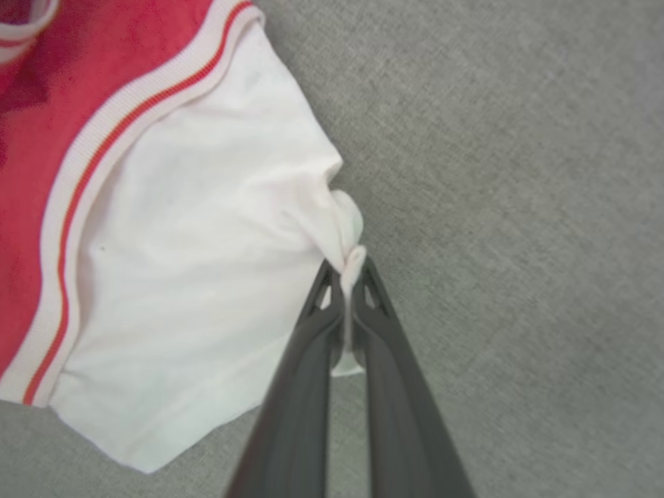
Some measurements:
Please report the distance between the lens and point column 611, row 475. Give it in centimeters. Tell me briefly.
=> Point column 611, row 475 is at a depth of 13.1 centimeters.
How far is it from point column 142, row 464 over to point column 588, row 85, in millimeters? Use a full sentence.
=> A straight line from point column 142, row 464 to point column 588, row 85 would be 220 millimeters long.
